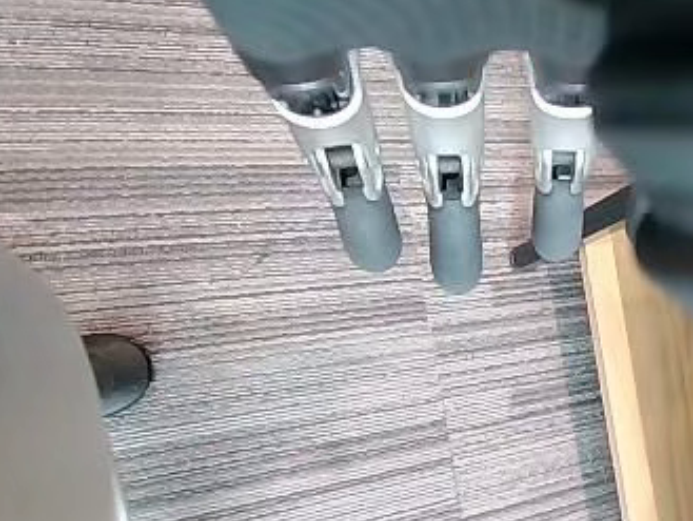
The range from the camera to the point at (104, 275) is 21.4 inches.
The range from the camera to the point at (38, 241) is 21.2 inches.
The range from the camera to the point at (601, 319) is 20.9 inches.
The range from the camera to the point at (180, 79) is 22.9 inches.
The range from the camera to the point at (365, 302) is 23.0 inches.
